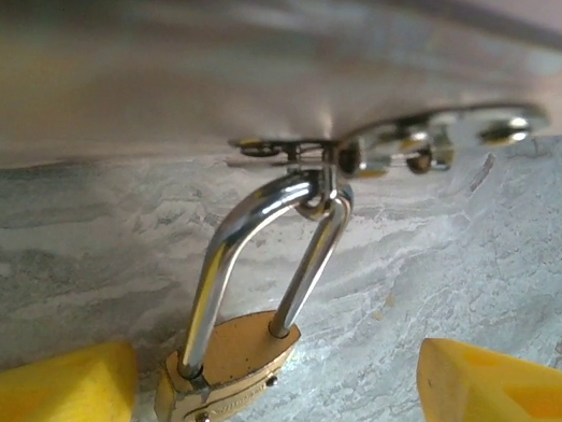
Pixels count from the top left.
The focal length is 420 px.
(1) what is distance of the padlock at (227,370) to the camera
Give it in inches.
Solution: 3.6
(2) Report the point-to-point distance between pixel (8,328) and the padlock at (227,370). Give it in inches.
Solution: 1.8
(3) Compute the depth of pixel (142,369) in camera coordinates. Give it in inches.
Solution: 3.8
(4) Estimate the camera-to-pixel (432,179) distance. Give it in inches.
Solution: 6.4
